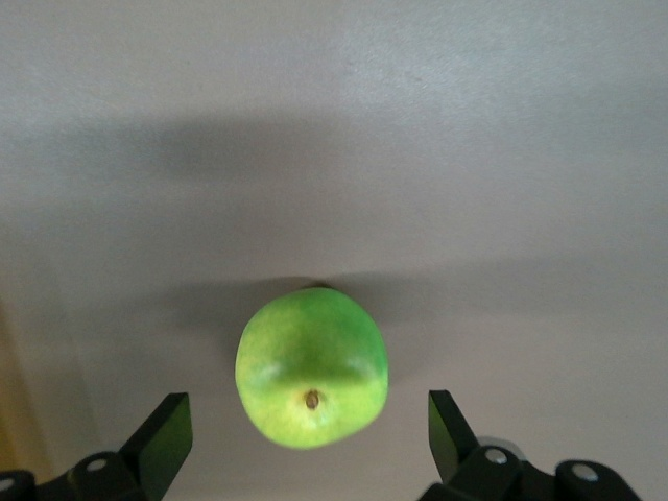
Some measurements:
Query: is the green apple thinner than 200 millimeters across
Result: yes
